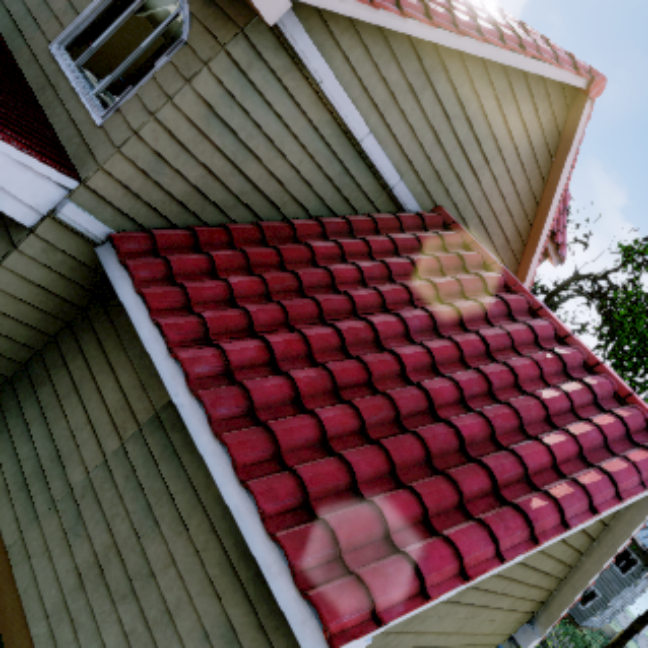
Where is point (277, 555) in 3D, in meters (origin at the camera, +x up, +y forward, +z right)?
(-1.83, 5.06, -0.36)

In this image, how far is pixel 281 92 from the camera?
769cm

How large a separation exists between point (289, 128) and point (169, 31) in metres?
4.99

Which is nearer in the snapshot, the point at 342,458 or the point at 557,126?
the point at 342,458

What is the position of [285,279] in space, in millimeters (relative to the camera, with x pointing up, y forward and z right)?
(484, 7699, -400)

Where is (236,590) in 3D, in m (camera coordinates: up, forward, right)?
(-2.35, 5.67, -0.75)

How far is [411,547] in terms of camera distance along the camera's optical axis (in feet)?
17.0

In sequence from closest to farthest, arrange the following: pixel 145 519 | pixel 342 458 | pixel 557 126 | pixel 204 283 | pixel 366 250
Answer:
pixel 342 458, pixel 145 519, pixel 204 283, pixel 366 250, pixel 557 126

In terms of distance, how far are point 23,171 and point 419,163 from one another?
4862 millimetres

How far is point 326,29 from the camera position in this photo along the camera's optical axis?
745 cm

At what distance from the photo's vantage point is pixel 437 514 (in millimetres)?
5534

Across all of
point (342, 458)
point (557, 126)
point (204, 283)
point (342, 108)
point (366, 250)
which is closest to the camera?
point (342, 458)

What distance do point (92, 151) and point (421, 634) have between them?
622 cm

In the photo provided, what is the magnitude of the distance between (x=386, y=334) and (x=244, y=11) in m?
3.59

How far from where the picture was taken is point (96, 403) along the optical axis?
24.8 feet

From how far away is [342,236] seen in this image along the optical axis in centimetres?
885

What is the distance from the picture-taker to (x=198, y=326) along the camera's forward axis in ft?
22.3

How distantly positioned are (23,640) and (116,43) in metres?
9.05

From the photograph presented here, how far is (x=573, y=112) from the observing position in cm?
993

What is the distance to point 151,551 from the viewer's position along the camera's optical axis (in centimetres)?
631

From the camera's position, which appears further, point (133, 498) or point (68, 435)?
point (68, 435)

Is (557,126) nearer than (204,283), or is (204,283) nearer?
(204,283)

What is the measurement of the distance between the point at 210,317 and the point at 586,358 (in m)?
4.53
